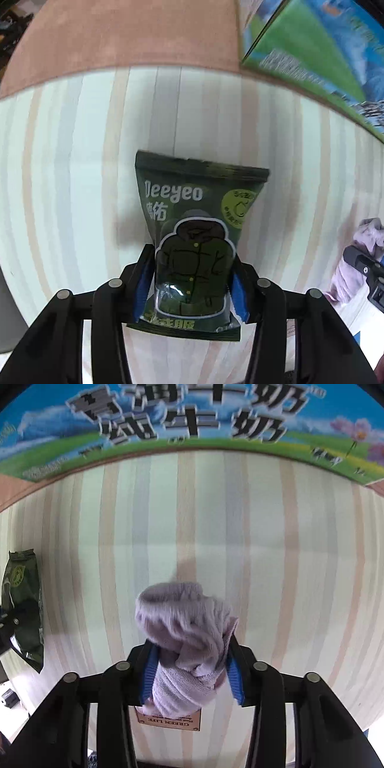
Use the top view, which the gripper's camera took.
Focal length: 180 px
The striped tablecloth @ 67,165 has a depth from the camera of 9.7 cm.
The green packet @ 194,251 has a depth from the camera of 8.3 cm.
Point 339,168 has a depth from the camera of 11.7 cm.
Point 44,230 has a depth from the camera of 9.9 cm.
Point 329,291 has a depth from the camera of 13.6 cm.
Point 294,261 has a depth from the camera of 12.2 cm.
